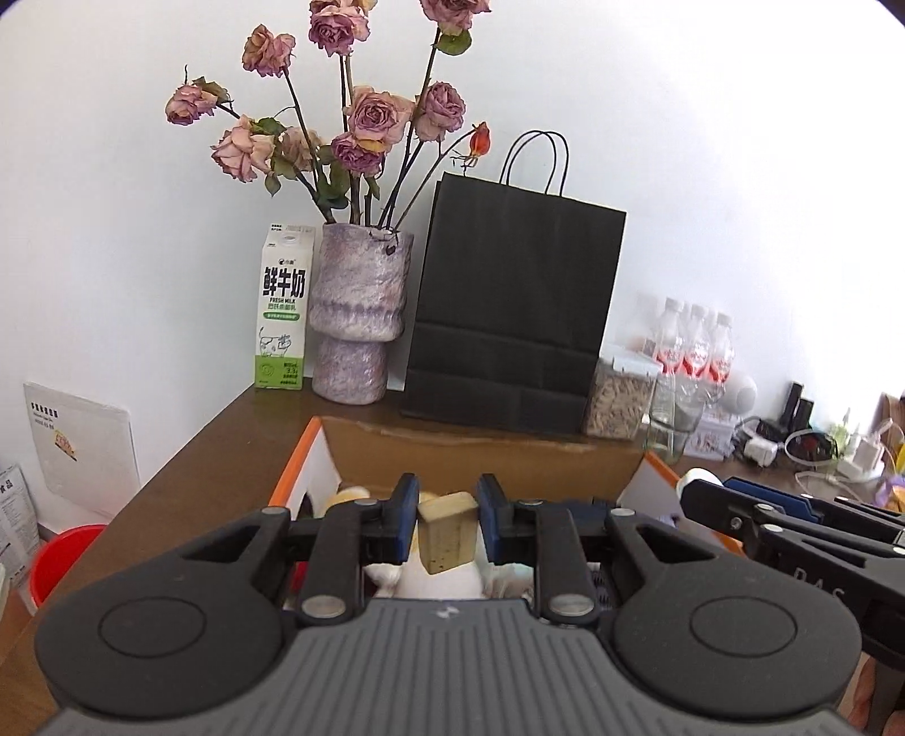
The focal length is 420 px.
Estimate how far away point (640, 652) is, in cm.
4.5
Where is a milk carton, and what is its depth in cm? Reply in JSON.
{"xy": [283, 309], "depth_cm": 54.5}
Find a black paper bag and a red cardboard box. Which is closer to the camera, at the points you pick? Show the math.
Black paper bag: pixel (512, 300), depth ≈ 54.0 cm
Red cardboard box: pixel (481, 459), depth ≈ 38.1 cm
Compare the depths: 38.1 < 54.0
Closer: red cardboard box
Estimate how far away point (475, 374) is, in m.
0.56
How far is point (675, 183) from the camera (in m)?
0.59
